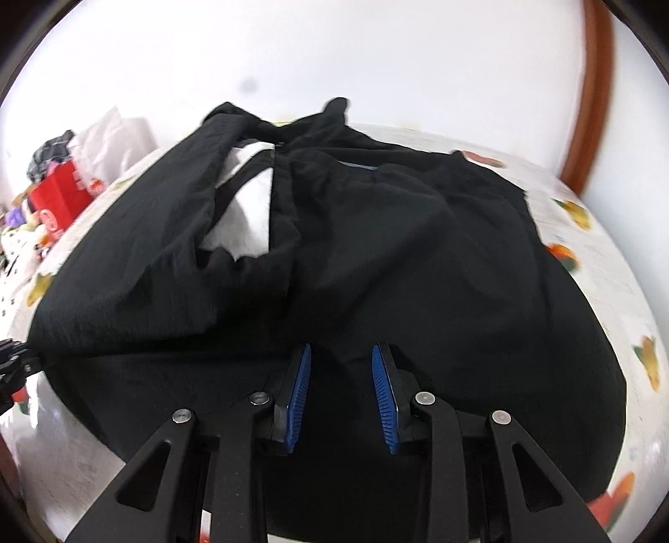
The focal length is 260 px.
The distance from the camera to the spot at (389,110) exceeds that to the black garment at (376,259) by 25.3 cm.
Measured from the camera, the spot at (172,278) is 10.5 cm away.
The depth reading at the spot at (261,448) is 6.1 cm.
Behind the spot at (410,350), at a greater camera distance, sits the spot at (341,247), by 2.4 cm.
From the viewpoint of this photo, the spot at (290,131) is 27.2 cm away.
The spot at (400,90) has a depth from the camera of 36.3 cm.
